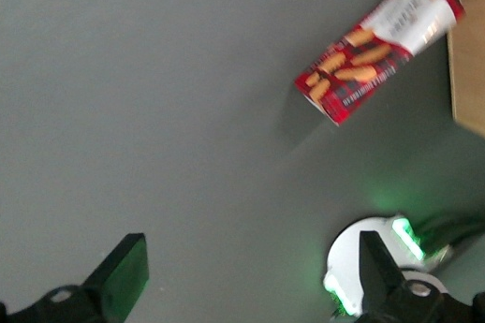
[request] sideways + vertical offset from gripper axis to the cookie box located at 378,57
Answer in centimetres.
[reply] Right 14 centimetres and up 8 centimetres.
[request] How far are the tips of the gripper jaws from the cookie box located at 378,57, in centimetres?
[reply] 33 centimetres.
